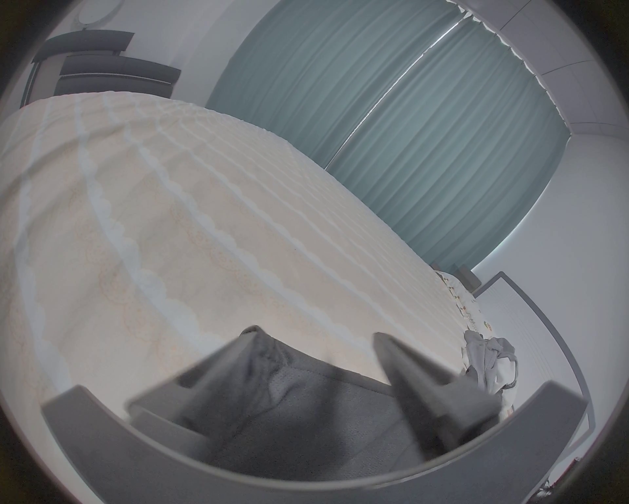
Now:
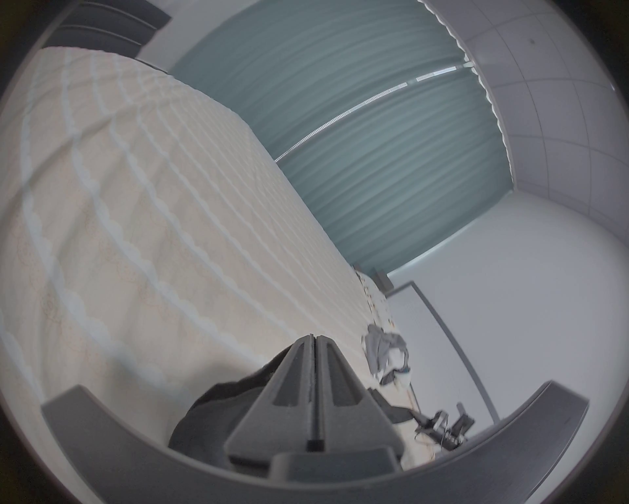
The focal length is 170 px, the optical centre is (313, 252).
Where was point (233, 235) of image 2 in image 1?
[277, 221]
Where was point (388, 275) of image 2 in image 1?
[473, 270]
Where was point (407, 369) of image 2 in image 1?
[513, 381]
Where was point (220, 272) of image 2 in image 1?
[252, 263]
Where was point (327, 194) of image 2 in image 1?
[385, 191]
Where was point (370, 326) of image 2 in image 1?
[466, 333]
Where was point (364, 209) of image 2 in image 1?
[430, 198]
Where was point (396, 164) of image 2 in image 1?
[449, 140]
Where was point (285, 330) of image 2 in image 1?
[368, 353]
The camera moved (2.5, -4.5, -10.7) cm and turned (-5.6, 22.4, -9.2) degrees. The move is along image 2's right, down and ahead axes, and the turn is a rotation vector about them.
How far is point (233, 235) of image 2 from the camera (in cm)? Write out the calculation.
In image 1: (277, 221)
Lens distortion: small
With the camera's turn undone = (277, 221) rotated by (5.6, -22.4, 9.2) degrees = (203, 183)
Parallax in y = 183 - 235 = -52 px
Pixels from centre = 183 - 252 = -69 px
Depth = (focal length * move down - pixels from centre * move ahead) / parallax = (170 * (-4.5) - (-69) * (-10.7)) / (-52) = (-765 - 738.3) / (-52) = -1503.3 / (-52) = 28.9 cm
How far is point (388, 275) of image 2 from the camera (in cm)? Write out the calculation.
In image 1: (473, 270)
Lens distortion: too large to triangulate
Estimated depth ≈ 191.1 cm
